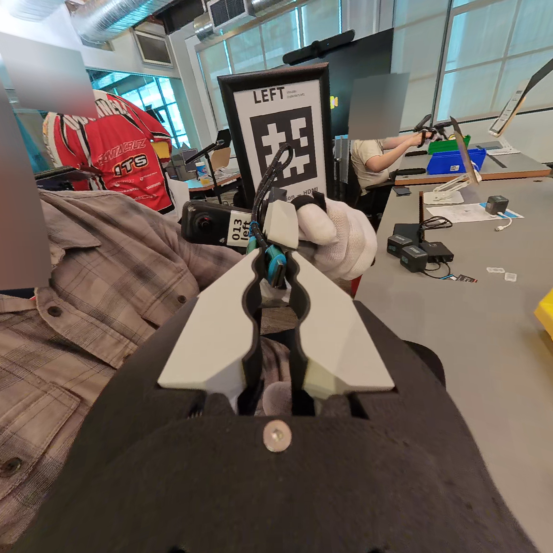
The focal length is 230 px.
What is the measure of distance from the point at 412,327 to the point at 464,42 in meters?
5.115

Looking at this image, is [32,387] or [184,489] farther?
[32,387]

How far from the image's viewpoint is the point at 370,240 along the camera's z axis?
22.0 cm

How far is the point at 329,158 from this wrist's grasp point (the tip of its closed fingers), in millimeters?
540

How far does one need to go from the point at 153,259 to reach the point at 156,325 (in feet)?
0.334

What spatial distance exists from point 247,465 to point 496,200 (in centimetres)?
133.0

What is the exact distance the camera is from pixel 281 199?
0.181 m

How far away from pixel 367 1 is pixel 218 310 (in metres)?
5.298

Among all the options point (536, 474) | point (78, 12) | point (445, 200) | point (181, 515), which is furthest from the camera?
point (78, 12)

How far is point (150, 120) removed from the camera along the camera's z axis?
1.541 m

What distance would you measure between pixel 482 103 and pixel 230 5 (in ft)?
13.566

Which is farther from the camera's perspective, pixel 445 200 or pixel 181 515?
pixel 445 200

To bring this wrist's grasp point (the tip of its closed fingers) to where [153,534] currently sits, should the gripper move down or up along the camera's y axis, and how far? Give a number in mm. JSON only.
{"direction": "down", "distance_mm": 57}

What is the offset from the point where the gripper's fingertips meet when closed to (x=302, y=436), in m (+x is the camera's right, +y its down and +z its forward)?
(0.005, 0.049, -0.103)

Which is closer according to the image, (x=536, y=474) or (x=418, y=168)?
(x=536, y=474)

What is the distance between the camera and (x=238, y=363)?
0.226 feet

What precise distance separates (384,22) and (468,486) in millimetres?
5429

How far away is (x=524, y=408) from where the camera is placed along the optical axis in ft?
1.053

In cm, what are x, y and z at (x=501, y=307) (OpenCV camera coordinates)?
(46.3, 6.3, 47.9)

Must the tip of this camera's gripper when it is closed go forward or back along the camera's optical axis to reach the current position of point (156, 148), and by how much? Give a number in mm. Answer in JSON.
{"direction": "forward", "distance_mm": 1446}

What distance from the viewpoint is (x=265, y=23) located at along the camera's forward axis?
400.7cm

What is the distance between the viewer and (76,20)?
334.4cm

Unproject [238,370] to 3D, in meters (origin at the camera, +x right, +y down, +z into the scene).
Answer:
(-0.011, 0.028, 0.068)

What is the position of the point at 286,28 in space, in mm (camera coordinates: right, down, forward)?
(164, -4216, 3938)

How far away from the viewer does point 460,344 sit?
42.1 cm

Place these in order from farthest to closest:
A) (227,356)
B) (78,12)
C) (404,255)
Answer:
1. (78,12)
2. (404,255)
3. (227,356)

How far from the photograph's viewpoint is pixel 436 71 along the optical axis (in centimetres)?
359.6
